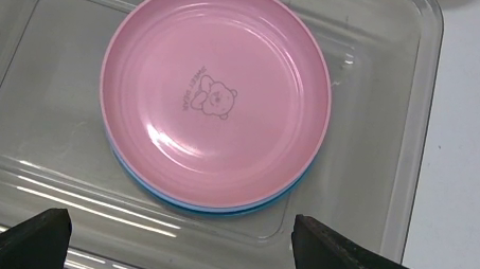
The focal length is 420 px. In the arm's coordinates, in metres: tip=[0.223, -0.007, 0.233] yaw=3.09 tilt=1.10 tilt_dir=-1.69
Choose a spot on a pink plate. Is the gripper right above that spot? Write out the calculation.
Pink plate: at (217, 92)
Going straight down, the gripper lands at: (156, 246)
Offset right in the picture ≈ 0.047 m
Offset up in the picture ≈ 0.130 m
Picture right, in the arm's axes = (cos(yaw), sin(yaw)) = (cos(3.09), sin(3.09)) = (-0.999, 0.052)
Picture up, in the arm's axes = (-sin(yaw), cos(yaw)) = (-0.052, -0.999)
Move = offset right × picture right + offset up × picture up = 0.047 × (-0.999, 0.052) + 0.130 × (-0.052, -0.999) = (-0.054, -0.127) m
New position = tip + move = (0.223, -0.007) + (-0.054, -0.127) = (0.169, -0.134) m
Length of the move = √((-0.054)² + (-0.127)²) = 0.138 m
Lined up (within 0.02 m)? 0.138 ≥ 0.02, so no
